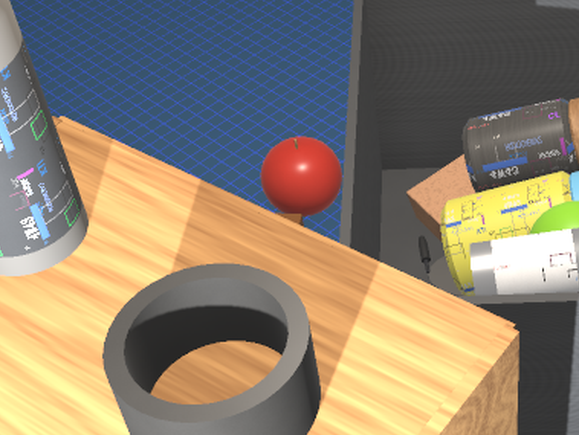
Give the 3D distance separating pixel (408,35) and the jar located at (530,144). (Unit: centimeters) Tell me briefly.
About 15.9 cm apart.
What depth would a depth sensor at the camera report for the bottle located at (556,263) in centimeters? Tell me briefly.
The camera is 74.8 cm from the bottle located at (556,263).
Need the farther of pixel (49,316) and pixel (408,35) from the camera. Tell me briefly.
Pixel (408,35) is more distant.
